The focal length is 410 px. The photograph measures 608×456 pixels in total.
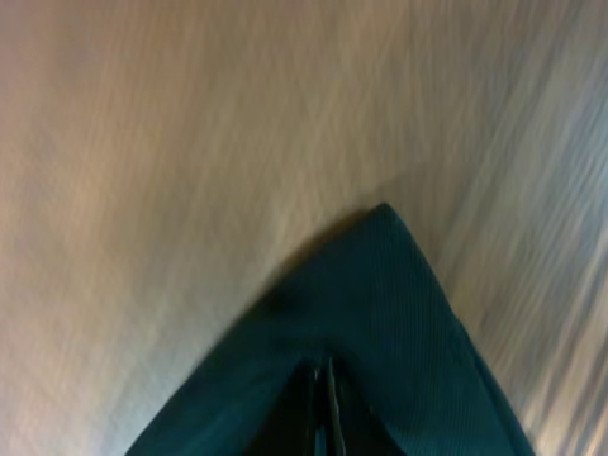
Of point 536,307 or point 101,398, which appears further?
point 101,398

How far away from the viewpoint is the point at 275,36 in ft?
0.367

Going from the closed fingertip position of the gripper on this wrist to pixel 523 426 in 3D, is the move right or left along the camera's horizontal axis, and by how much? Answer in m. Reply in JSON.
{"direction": "right", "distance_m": 0.049}

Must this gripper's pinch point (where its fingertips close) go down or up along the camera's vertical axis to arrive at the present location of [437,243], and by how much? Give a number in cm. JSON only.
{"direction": "up", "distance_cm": 3.1}

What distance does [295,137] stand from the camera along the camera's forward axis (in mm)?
111

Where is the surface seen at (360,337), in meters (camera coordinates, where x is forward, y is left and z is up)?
(0.106, -0.015, -0.028)

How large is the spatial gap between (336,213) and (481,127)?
0.042 meters

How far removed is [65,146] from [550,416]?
0.157 m

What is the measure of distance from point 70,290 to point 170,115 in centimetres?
6.5

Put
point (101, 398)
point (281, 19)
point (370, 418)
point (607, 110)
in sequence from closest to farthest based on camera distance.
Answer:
1. point (370, 418)
2. point (607, 110)
3. point (281, 19)
4. point (101, 398)

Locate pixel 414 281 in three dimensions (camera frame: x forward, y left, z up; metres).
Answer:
(0.103, -0.028, -0.014)

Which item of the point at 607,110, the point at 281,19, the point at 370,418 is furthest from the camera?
the point at 281,19

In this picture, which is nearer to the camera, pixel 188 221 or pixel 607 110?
pixel 607 110

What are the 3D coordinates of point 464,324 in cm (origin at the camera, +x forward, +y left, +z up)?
(10.0, -4.0, -2.4)

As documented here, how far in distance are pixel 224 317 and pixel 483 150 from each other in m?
0.082

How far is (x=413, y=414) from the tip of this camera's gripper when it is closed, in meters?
0.029

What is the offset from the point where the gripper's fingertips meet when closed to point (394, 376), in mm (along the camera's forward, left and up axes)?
(10, -19, -4)

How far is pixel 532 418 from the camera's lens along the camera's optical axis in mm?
95

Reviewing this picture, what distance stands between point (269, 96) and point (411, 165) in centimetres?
4.3

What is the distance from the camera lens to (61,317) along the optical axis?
136 millimetres

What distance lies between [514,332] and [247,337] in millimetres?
69

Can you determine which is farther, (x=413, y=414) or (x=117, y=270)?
(x=117, y=270)

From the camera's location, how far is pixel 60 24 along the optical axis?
5.24 inches

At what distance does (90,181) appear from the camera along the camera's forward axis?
13.1cm

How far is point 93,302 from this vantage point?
132 mm

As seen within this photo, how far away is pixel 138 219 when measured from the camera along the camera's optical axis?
12.6 cm

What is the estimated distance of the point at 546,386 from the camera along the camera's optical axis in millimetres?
94
